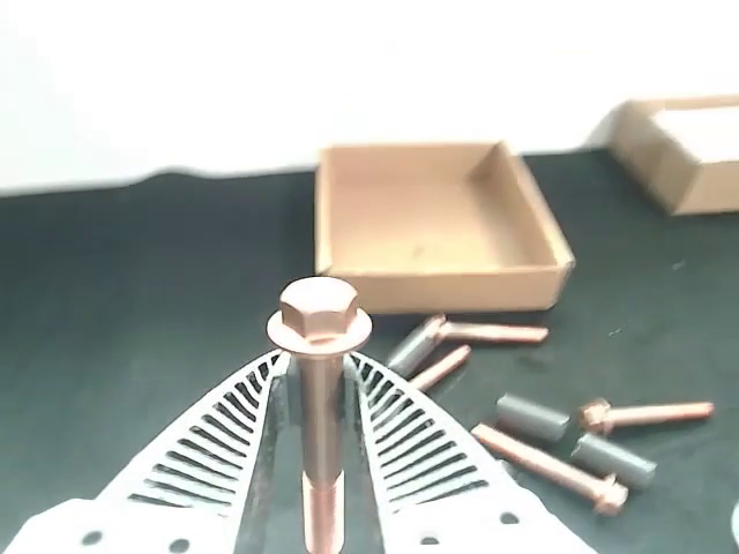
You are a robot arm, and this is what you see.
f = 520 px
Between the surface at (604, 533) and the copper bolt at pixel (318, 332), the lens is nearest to the copper bolt at pixel (318, 332).
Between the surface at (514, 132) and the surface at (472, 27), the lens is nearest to the surface at (472, 27).
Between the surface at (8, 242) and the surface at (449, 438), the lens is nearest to the surface at (449, 438).
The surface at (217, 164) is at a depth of 45 centimetres.
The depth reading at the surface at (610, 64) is 45 centimetres.
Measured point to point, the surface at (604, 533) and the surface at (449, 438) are 20 centimetres apart.
